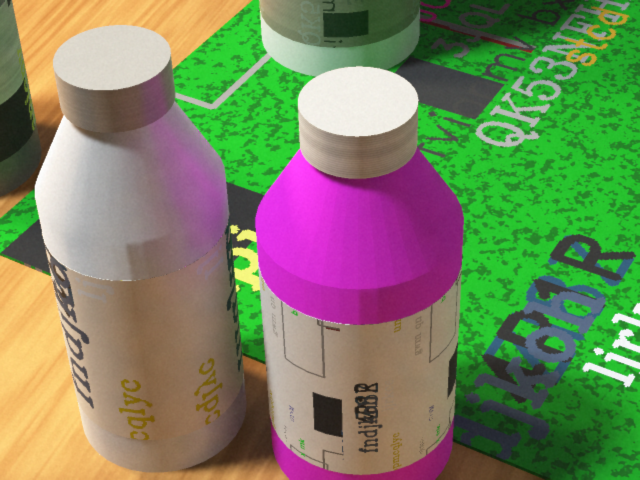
depth of the bottle at pixel (141, 257)
Roughly is fine. Tell me briefly.
It's 37 cm away.

How far is the spot at pixel (375, 395) from the bottle at pixel (141, 257)? Roughly is fine. Tell me briefly.
The distance is about 7 cm.

Estimate how far from the lens the spot at pixel (271, 432) is. Roughly is fine. Tell me briefly.
42 cm.

Nearer to camera: the spot at pixel (343, 54), or the spot at pixel (113, 325)? Tell me briefly.
the spot at pixel (113, 325)

When you look at this photo, can you tell me which of the two, the spot at pixel (433, 254) or the spot at pixel (94, 440), is positioned farther away from the camera that took it? Tell me briefly.
It would be the spot at pixel (94, 440).

how about the spot at pixel (375, 395), is it farther than 20 cm from the camera
Yes.

Could you tell me how far apart the spot at pixel (113, 325) and the spot at pixel (343, 54) really are? Roughly is fine. Tell me briefly.
That's roughly 22 cm.

Estimate the distance from the camera to the spot at pixel (573, 269). Roughly is fine. Tell me briefly.
The depth is 48 cm.

